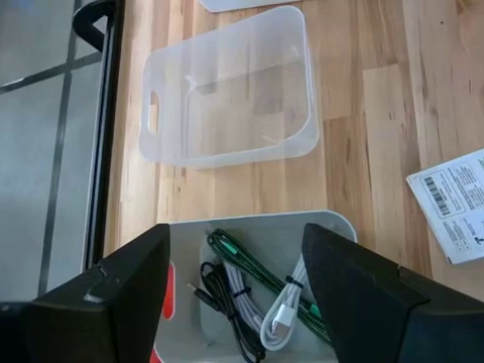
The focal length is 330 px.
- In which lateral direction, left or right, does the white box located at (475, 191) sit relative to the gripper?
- right
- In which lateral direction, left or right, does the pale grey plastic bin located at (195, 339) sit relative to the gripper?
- left
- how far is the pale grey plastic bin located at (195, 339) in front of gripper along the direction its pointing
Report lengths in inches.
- 7.4 in
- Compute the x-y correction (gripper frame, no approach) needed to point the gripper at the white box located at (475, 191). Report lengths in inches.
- right by 8.3 in and down by 1.7 in
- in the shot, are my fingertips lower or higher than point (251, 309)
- higher
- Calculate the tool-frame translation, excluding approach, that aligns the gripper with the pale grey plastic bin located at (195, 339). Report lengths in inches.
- left by 1.3 in and down by 9.2 in
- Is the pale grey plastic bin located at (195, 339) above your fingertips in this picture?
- no
